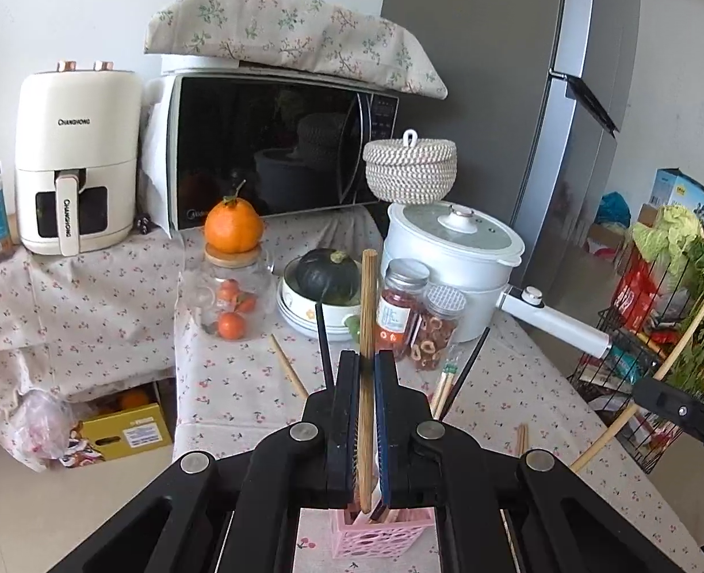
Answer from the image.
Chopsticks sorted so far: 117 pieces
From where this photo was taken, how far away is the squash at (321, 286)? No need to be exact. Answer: Approximately 0.52 m
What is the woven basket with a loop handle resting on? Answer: It is resting on the lid of the white electric pot.
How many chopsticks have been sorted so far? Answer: 117 pieces
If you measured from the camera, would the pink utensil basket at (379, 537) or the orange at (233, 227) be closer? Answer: The pink utensil basket
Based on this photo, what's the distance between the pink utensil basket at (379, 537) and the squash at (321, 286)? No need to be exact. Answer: Approximately 0.36 m
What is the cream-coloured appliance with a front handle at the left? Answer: An air fryer.
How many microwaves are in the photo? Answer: There is one microwave.
